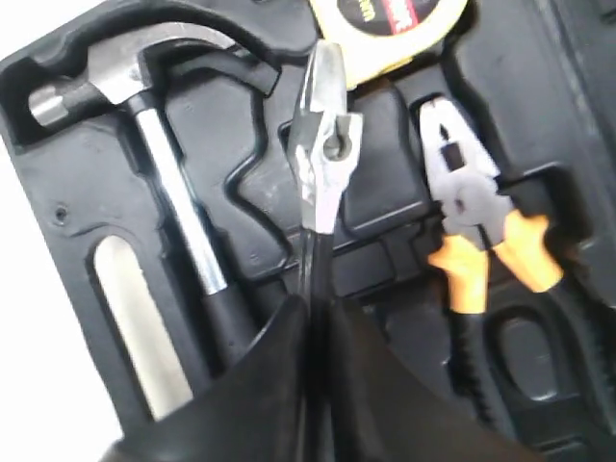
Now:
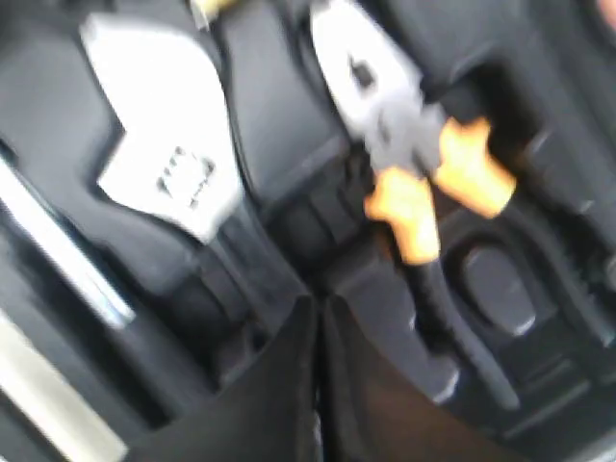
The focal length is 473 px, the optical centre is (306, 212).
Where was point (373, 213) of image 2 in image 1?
[434, 266]
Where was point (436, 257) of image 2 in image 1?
[480, 315]
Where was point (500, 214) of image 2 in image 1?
[544, 294]
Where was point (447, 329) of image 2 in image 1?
[473, 378]
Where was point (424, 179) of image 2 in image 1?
[484, 250]
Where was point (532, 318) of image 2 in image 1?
[553, 392]
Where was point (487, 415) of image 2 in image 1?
out of view
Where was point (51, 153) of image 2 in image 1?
[209, 160]
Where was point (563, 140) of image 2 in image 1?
[609, 247]
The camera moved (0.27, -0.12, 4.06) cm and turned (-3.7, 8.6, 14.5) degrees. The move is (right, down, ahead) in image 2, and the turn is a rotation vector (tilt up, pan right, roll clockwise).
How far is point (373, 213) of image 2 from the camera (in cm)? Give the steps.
Match in image 1: (434, 266)
Lens distortion: small
Without the rotation = (434, 266) rotated by (3.7, -8.6, -14.5) degrees = (366, 211)
Parallax in x = 366 - 373 = -7 px, too small to triangulate
Depth ≈ 15.8 cm
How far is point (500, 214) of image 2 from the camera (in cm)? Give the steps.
Match in image 1: (544, 294)
Lens distortion: small
Without the rotation = (544, 294) rotated by (3.7, -8.6, -14.5) degrees = (468, 210)
Parallax in x = 468 - 500 = -32 px
Pixels from centre = 468 - 306 = 162 px
Depth = (focal length × move right - pixels from centre × move ahead) / parallax = (473 × 0.27 - 162 × 4.06) / (-32) = (127.71 - 657.72) / (-32) = -530.01 / (-32) = 16.6 cm
